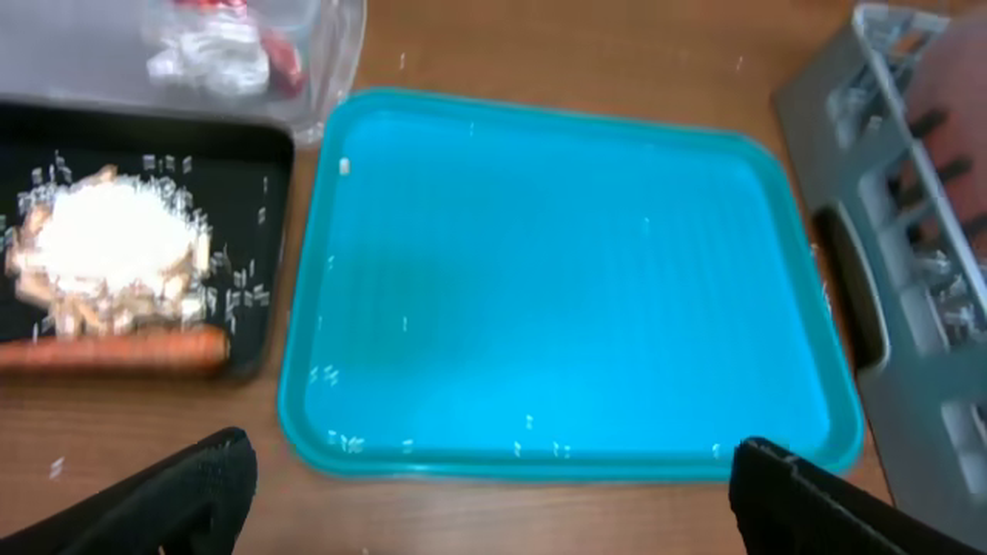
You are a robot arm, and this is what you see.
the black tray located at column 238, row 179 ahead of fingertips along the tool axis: 29.5 centimeters.
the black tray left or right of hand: Left.
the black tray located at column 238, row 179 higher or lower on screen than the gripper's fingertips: Higher.
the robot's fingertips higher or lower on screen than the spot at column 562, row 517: Higher.
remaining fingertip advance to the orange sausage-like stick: 16.6 centimeters.
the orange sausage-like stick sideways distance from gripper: Left 18.9 centimeters.
